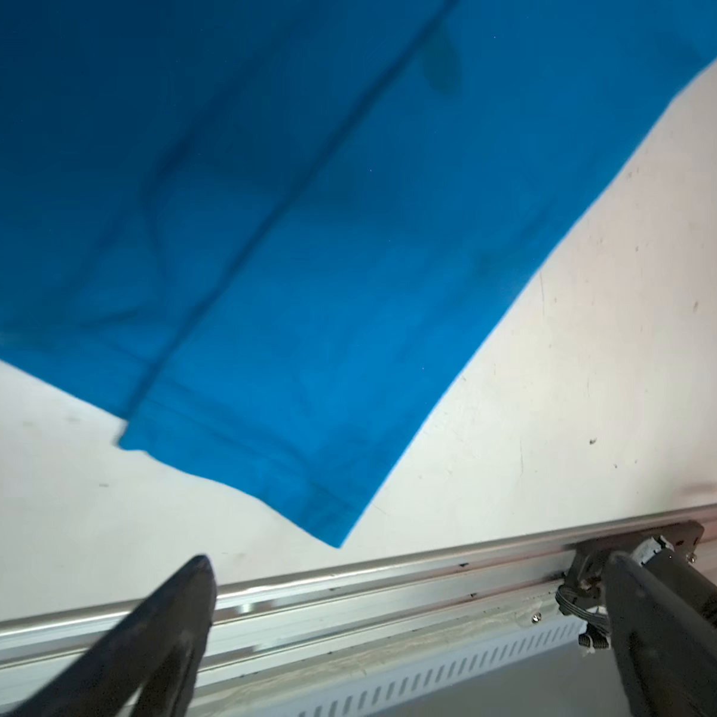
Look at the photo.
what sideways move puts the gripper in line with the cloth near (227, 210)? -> My estimate is 64 mm to the left.
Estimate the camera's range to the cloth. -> Close to 148 mm.
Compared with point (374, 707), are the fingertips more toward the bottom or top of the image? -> The fingertips are nearer the top of the image than point (374, 707).
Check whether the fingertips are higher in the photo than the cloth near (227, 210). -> No.
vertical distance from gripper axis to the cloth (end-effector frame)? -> I'd say 65 mm up.
